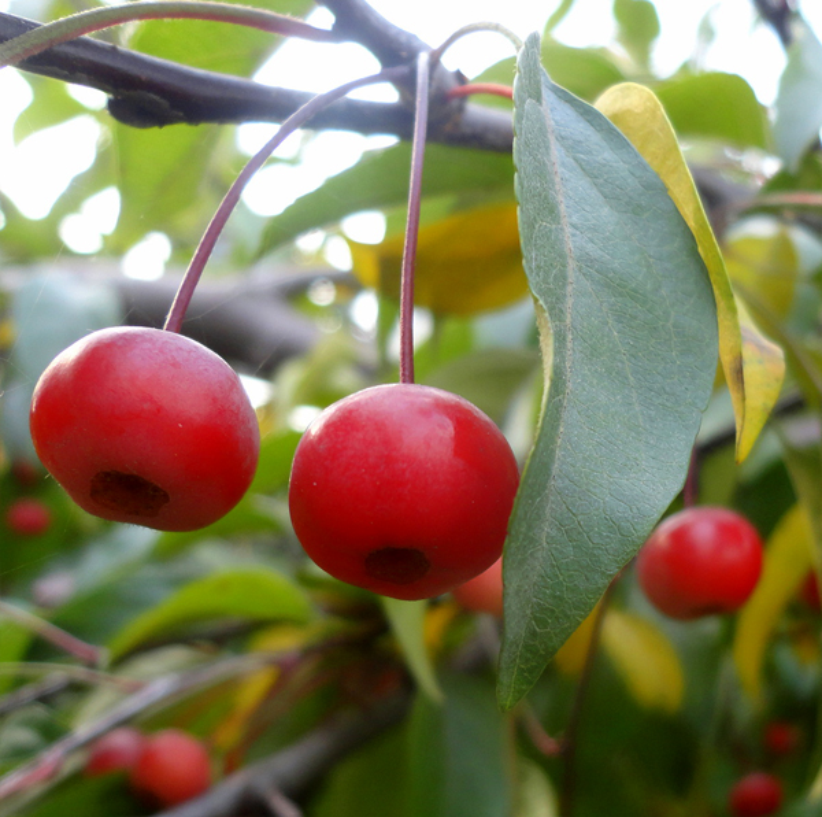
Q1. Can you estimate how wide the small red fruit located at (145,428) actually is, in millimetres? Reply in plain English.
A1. The width across the small red fruit located at (145,428) works out to 13 millimetres.

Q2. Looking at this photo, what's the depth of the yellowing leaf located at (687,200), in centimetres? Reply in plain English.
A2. The z-distance from the camera to the yellowing leaf located at (687,200) is 7.6 centimetres.

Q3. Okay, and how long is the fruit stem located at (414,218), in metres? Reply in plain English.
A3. The maximum extent of the fruit stem located at (414,218) is roughly 0.020 metres.

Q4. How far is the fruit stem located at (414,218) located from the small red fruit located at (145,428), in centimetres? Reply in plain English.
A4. A straight line from the fruit stem located at (414,218) to the small red fruit located at (145,428) would be 2.1 centimetres long.

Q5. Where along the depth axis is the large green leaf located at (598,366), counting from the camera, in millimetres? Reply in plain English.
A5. Seen from the camera, the large green leaf located at (598,366) lies at a depth of 67 millimetres.

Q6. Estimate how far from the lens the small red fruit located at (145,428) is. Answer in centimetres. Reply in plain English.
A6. The camera is separated from the small red fruit located at (145,428) by 7.0 centimetres.

